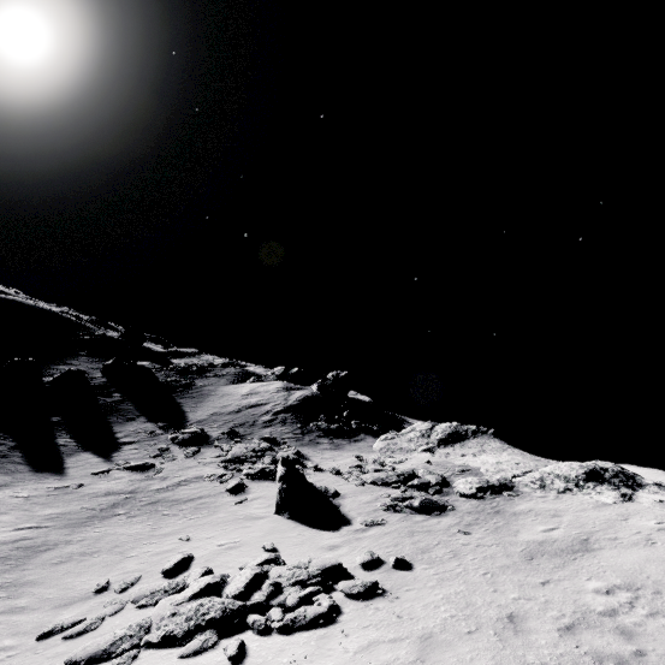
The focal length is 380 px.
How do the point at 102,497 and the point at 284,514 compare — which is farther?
the point at 102,497

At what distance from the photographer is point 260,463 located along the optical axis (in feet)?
84.0

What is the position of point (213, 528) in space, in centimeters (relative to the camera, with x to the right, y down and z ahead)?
(-518, 862, 1733)

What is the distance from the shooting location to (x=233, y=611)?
10.3 m

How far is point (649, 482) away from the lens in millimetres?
19091

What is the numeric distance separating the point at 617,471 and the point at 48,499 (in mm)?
29766

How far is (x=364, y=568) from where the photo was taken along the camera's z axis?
12.6 metres

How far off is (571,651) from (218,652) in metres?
7.53

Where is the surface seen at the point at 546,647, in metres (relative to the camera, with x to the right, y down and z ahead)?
(4.35, 6.42, 8.07)

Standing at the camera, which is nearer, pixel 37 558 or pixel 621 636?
pixel 621 636

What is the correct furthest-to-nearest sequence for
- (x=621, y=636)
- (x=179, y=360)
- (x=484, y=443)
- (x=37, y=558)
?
(x=179, y=360)
(x=484, y=443)
(x=37, y=558)
(x=621, y=636)

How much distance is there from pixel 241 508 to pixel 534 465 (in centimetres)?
1690

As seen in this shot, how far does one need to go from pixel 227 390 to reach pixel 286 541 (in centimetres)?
2853

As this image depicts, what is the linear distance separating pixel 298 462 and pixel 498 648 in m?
19.1

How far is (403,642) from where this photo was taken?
857cm

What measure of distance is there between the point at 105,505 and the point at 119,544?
496cm

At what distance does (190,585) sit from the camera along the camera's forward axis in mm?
12236

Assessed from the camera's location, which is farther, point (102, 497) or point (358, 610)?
point (102, 497)

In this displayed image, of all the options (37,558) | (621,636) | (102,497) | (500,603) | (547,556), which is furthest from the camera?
(102,497)

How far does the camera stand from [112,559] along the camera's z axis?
50.0 ft

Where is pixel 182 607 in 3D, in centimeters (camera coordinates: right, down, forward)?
(-402, 743, 1078)

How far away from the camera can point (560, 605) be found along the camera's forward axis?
384 inches

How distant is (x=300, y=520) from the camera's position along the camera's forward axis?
56.9 ft
